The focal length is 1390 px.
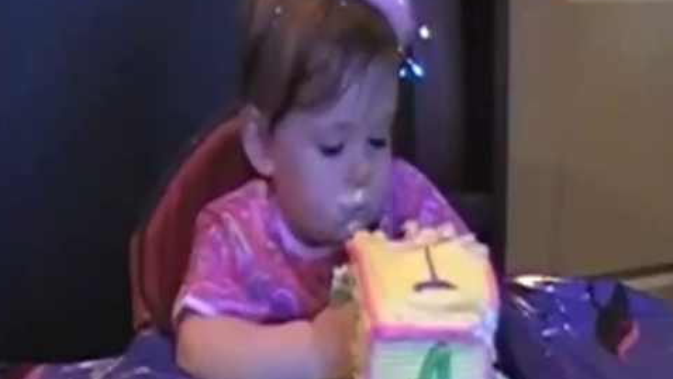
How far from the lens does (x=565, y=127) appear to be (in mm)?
2216

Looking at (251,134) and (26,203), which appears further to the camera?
(26,203)

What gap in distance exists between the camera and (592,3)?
2.16 m

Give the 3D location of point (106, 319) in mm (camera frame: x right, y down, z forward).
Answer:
(-289, 163, 1751)

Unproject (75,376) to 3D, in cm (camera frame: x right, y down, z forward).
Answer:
(-19, 13, 99)

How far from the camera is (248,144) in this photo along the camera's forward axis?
40.0 inches

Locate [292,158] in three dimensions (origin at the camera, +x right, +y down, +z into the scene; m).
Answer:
(-0.03, -0.02, 0.97)

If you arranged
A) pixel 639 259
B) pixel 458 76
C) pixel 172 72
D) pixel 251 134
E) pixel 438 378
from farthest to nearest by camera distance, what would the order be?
pixel 639 259 → pixel 172 72 → pixel 458 76 → pixel 251 134 → pixel 438 378

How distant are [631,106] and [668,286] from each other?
0.35m

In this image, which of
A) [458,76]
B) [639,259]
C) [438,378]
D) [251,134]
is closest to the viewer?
[438,378]

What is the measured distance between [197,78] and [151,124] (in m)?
0.08

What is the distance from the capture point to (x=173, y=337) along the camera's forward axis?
1042 mm

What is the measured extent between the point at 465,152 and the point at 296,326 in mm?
659

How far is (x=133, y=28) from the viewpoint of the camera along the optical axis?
5.52ft

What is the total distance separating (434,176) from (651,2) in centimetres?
90

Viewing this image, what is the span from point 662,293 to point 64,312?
1115 millimetres

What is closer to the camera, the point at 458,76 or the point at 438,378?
the point at 438,378

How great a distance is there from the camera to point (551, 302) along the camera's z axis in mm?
1105

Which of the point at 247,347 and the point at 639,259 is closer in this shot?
the point at 247,347

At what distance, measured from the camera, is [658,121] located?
2.28 m

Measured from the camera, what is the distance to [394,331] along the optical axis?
2.71ft

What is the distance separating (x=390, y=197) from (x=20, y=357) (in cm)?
83

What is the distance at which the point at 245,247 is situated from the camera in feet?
3.31
